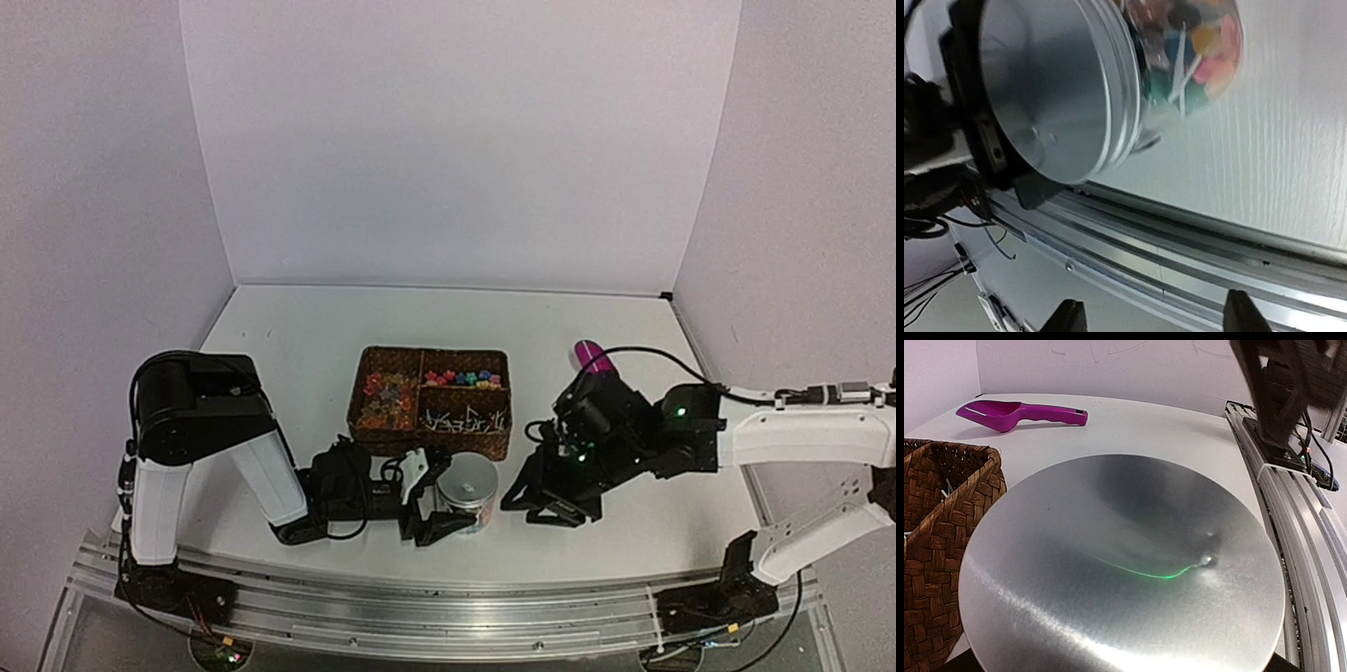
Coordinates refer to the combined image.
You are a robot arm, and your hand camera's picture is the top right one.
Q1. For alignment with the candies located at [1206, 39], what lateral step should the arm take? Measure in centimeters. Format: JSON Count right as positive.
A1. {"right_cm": 2.8}

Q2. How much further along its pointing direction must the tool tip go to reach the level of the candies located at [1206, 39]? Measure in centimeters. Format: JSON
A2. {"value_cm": 9.3}

